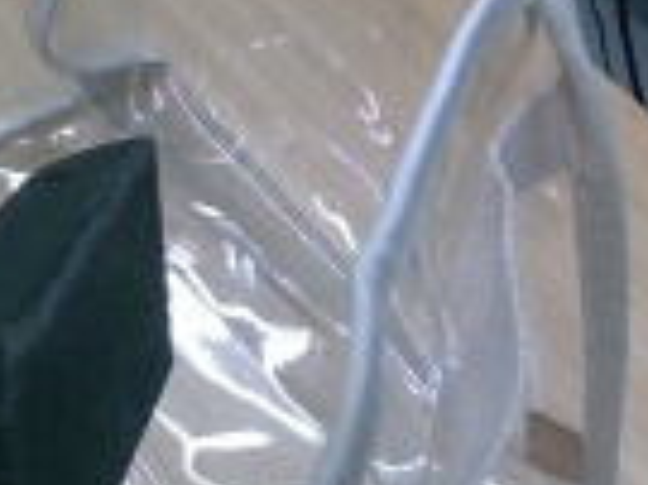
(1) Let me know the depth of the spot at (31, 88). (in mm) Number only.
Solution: 400
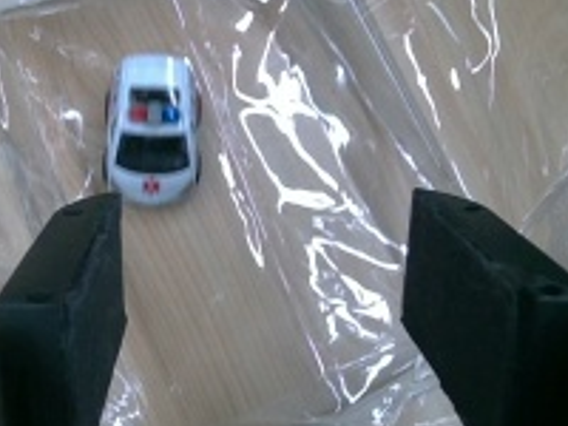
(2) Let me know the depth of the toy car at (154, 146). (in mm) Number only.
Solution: 262
